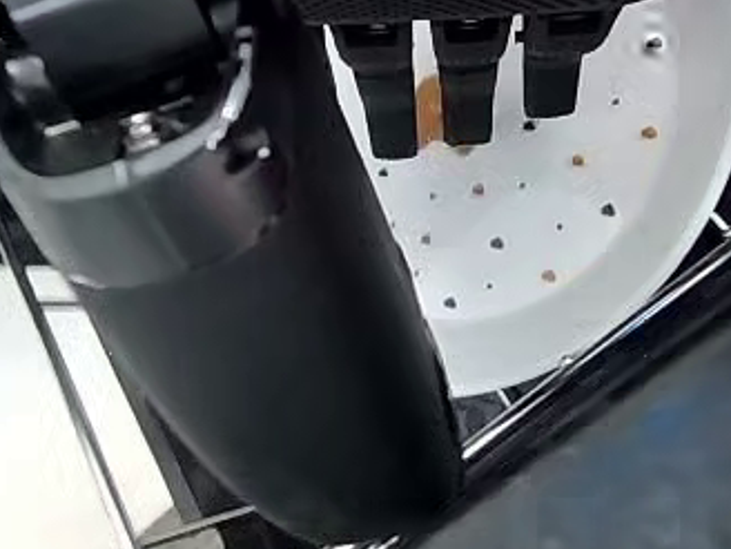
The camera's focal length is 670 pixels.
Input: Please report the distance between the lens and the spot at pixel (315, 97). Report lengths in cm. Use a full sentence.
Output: Along the camera's viewing axis, the spot at pixel (315, 97) is 6.9cm out.
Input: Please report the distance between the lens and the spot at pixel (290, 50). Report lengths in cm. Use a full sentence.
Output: Along the camera's viewing axis, the spot at pixel (290, 50) is 6.4cm out.
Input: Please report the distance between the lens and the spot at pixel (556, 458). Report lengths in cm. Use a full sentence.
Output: Along the camera's viewing axis, the spot at pixel (556, 458) is 11.6cm out.
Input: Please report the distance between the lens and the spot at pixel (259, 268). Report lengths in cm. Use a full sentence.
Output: Along the camera's viewing axis, the spot at pixel (259, 268) is 6.9cm out.
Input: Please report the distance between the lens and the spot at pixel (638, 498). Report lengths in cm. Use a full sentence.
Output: Along the camera's viewing axis, the spot at pixel (638, 498) is 10.8cm out.
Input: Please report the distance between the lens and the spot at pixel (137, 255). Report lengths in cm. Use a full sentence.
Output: Along the camera's viewing axis, the spot at pixel (137, 255) is 6.5cm out.
